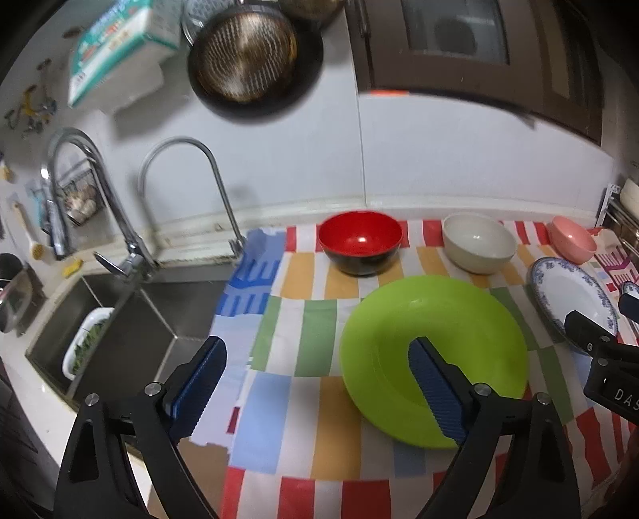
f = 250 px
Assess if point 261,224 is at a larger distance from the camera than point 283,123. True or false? true
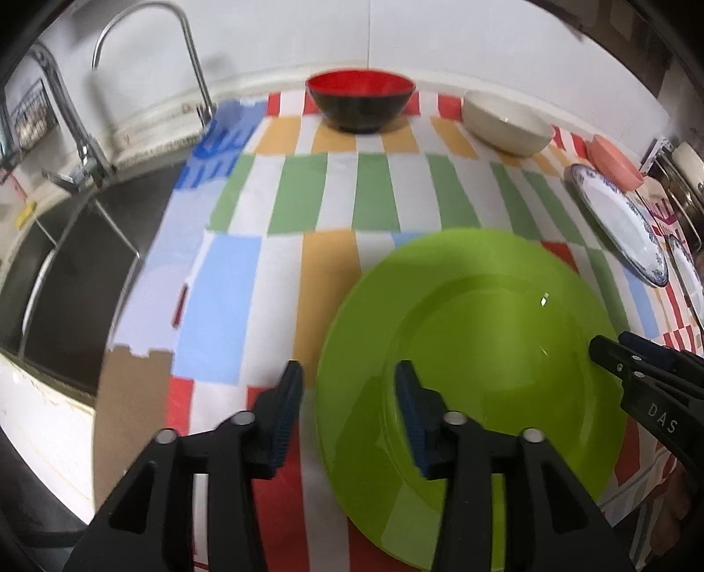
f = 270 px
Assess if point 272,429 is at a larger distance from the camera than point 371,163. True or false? false
